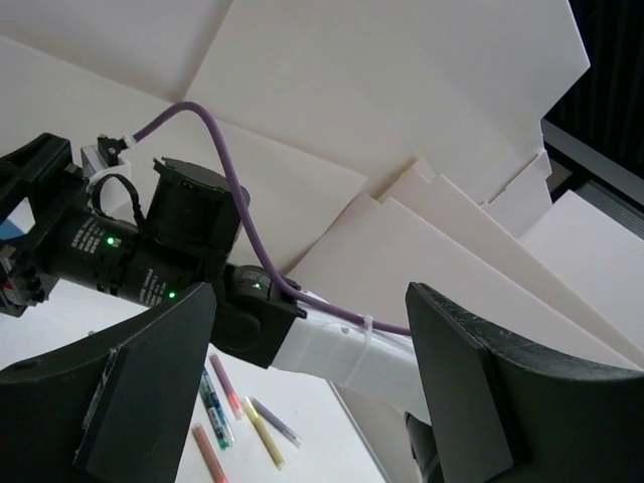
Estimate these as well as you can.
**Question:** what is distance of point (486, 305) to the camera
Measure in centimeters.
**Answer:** around 89.2cm

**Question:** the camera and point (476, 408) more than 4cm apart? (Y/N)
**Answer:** Y

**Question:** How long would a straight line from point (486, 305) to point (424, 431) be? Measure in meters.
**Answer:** around 0.571m

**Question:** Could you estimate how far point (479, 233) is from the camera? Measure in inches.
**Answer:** around 39.3in

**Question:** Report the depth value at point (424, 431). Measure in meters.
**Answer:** around 0.391m

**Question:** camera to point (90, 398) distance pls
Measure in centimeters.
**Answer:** around 7.1cm

